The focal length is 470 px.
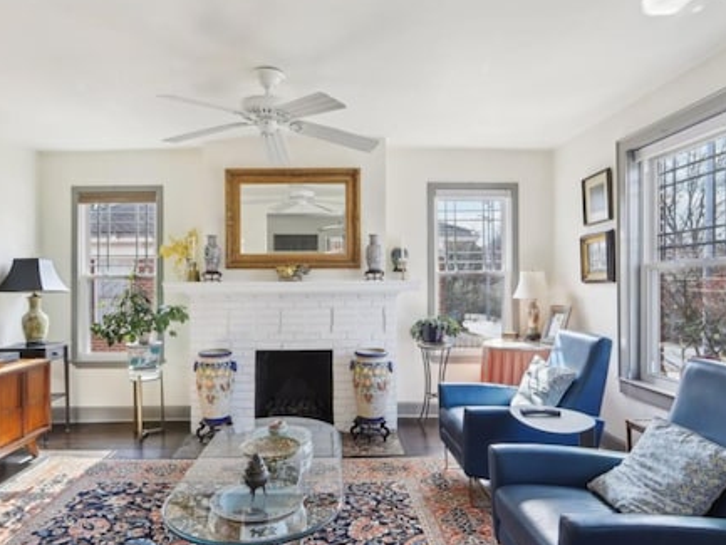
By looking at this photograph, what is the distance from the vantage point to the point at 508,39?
8.22 ft

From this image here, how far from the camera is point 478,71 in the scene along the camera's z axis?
9.46 feet

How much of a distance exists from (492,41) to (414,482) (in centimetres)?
261

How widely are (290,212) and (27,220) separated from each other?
2.39m

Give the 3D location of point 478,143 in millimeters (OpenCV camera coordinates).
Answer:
(1034, -1169, 4398)

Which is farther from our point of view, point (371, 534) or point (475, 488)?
point (475, 488)

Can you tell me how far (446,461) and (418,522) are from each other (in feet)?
2.63

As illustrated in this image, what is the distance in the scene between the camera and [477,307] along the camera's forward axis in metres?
4.62

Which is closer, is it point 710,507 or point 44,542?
point 710,507

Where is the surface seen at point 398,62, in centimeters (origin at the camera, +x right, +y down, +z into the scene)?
(19, -119, 274)

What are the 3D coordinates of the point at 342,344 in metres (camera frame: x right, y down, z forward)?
(-0.19, 0.63, 4.07)

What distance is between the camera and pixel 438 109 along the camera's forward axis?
350cm

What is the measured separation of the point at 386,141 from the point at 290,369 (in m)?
2.21

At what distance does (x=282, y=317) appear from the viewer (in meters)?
4.02

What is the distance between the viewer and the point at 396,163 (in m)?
4.53

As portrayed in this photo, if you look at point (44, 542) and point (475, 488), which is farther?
point (475, 488)

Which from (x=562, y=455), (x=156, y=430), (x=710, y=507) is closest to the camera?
(x=710, y=507)

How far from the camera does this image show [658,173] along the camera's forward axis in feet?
11.3

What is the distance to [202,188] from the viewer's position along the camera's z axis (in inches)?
164

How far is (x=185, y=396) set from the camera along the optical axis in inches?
169

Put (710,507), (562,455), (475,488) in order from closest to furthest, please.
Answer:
(710,507) < (562,455) < (475,488)

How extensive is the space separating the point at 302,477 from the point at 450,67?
7.80 feet

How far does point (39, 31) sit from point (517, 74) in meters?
2.61
